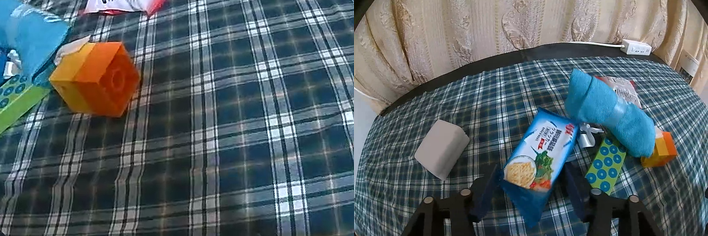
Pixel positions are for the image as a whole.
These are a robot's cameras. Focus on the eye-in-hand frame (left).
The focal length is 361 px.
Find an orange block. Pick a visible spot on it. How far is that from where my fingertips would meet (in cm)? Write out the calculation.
Where the fingertips would meet: at (129, 232), depth ≈ 12.9 cm
Orange block: at (99, 79), depth ≈ 19.1 cm
Forward = object depth − fingertip depth = 19.1 − 12.9 = 6.2 cm
Right of the fingertips ≈ -1.5 cm
Down from the fingertips ≈ -6.5 cm
Distance = √(forward² + right² + down²) = √(6.2² + (-1.5)² + (-6.5)²) = 9.1 cm
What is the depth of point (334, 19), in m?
0.187
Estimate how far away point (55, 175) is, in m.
0.203
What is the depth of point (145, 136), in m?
0.194
